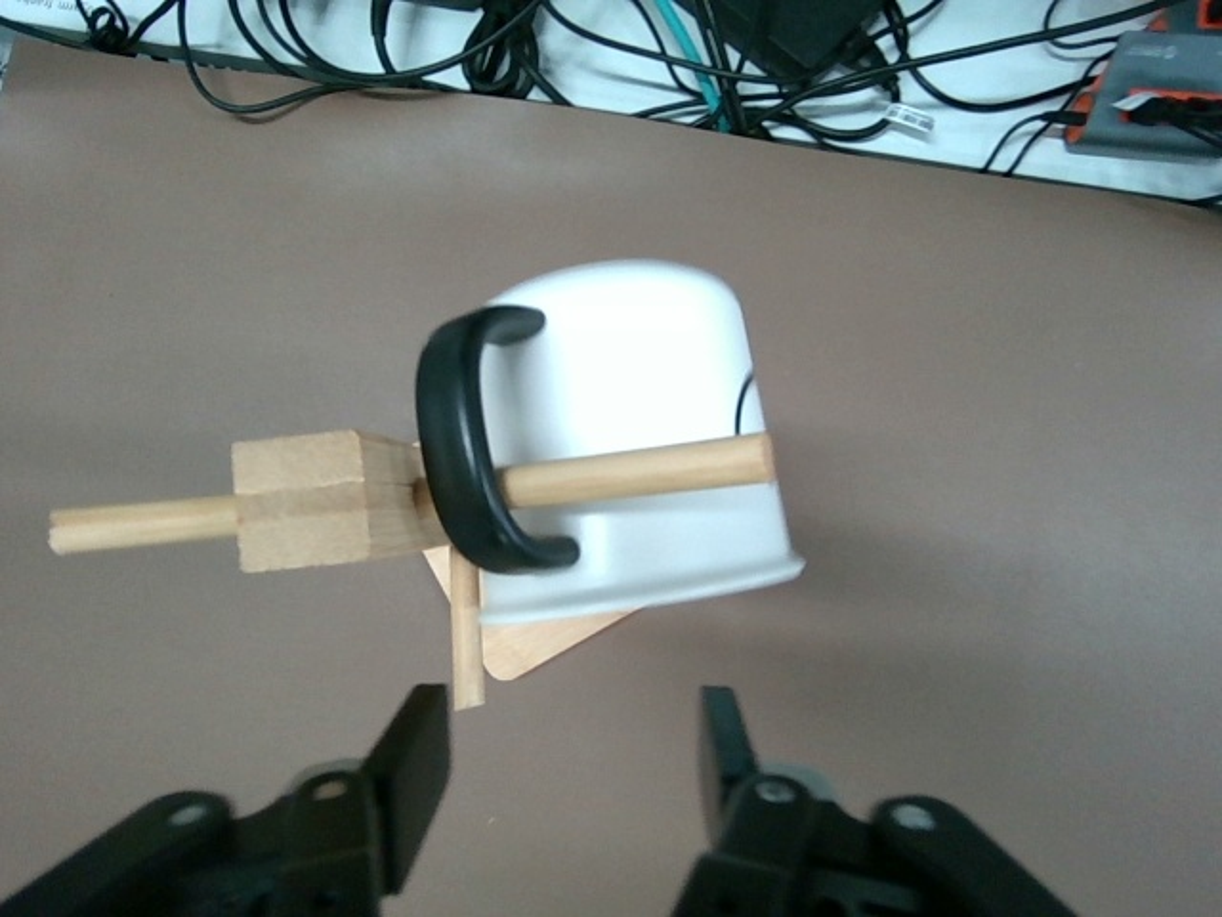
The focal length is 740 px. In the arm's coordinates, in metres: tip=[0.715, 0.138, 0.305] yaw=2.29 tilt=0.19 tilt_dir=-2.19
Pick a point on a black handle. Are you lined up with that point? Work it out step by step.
Black handle: at (468, 501)
Going straight down, the gripper lands at: (623, 612)
Error right in the image: about -0.020 m
Error up in the image: about 0.055 m
Image right, in the arm's axes = (cos(yaw), sin(yaw)) = (cos(2.29), sin(2.29)) = (-0.659, 0.752)
Image up, in the arm's axes = (-sin(yaw), cos(yaw)) = (-0.752, -0.659)
Move = error right * image right + error up * image up = -0.020 * (-0.659, 0.752) + 0.055 * (-0.752, -0.659) = (-0.028, -0.051) m
Goal = tip + move = (0.715, 0.138) + (-0.028, -0.051) = (0.687, 0.087) m
Distance to move = sqrt((-0.028)^2 + (-0.051)^2) = 0.058 m
Lined up (within 0.02 m)? 0.058 >= 0.02, so no
